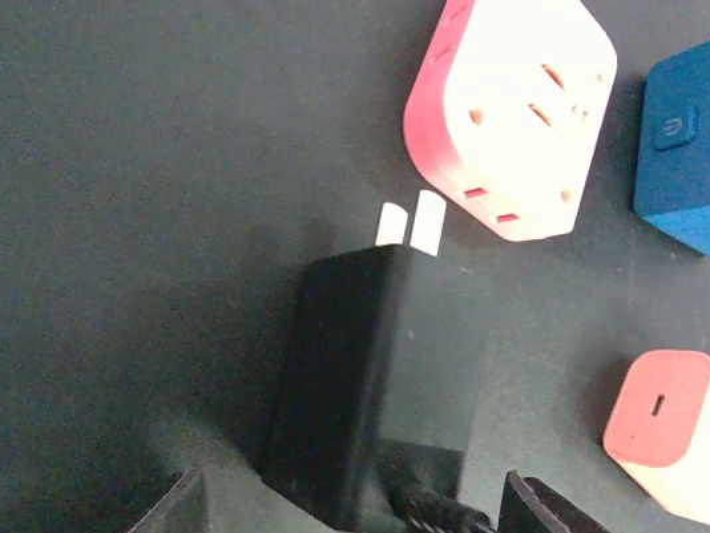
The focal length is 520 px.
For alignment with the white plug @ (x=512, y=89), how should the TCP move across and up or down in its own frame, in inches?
1.5 inches right and 2.7 inches up

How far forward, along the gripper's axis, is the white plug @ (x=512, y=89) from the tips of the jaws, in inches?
~2.7 inches

